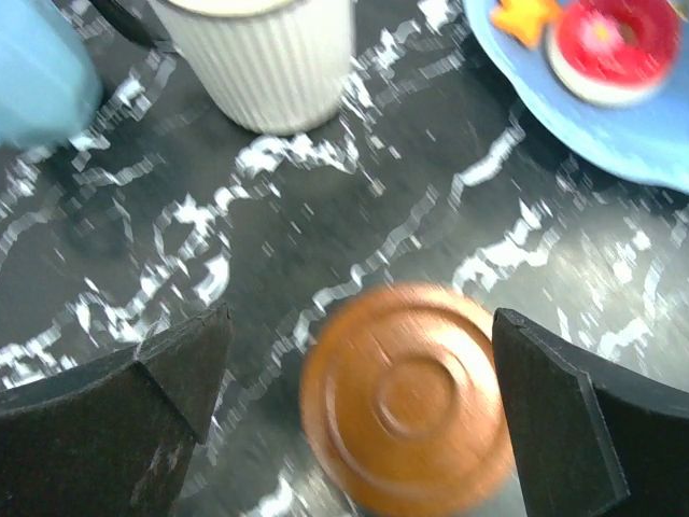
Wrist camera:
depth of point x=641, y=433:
6.2 cm
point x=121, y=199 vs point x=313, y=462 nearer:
Point x=313, y=462
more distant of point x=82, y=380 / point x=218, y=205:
Point x=218, y=205
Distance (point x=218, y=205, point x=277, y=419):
11.9 cm
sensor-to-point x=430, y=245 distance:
25.0 cm
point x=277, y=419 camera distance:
23.4 cm
